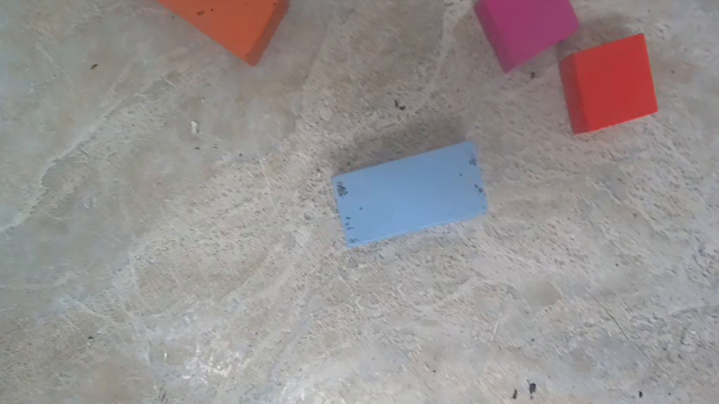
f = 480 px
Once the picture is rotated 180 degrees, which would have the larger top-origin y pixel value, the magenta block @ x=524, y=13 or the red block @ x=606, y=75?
The magenta block.
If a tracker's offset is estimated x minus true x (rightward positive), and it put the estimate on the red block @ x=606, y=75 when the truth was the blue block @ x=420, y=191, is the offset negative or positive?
Positive.
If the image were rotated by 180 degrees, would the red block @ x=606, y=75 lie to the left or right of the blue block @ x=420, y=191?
Left.
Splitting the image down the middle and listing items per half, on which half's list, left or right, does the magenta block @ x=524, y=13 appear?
Right.
